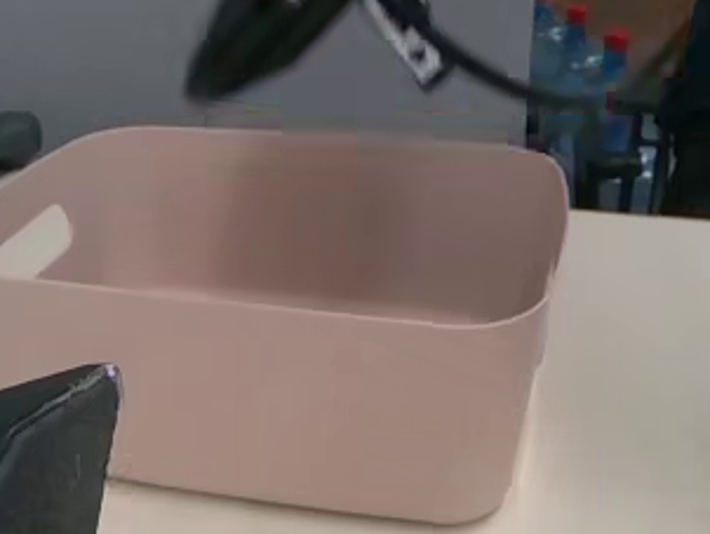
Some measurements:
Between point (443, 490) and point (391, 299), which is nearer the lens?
Point (443, 490).
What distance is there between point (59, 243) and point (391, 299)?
164 mm.
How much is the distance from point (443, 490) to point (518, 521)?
39 mm.
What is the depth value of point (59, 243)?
454 mm.
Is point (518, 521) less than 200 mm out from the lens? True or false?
False.
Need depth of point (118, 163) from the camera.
468 mm.
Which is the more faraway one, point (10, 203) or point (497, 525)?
Point (10, 203).
